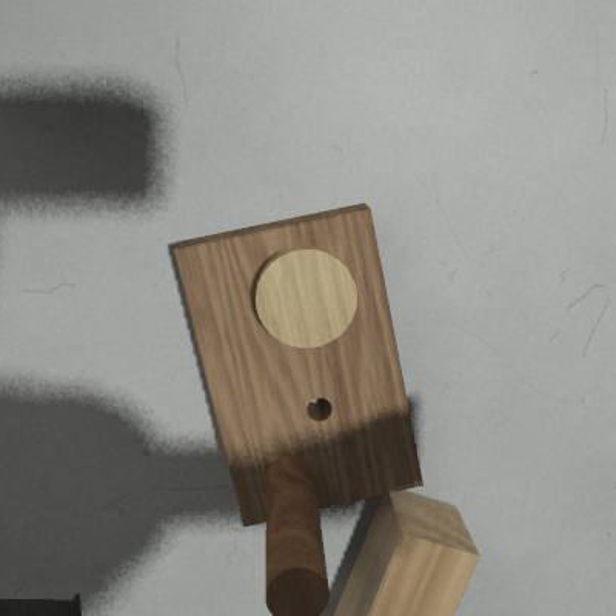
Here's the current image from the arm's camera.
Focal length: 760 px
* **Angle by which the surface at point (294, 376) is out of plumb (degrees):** 90°
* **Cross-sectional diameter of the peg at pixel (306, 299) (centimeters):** 3 cm
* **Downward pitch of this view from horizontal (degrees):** 76°
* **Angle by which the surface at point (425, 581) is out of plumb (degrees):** 90°
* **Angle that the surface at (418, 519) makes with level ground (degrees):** 90°
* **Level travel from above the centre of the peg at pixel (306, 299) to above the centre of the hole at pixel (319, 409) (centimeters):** 4 cm
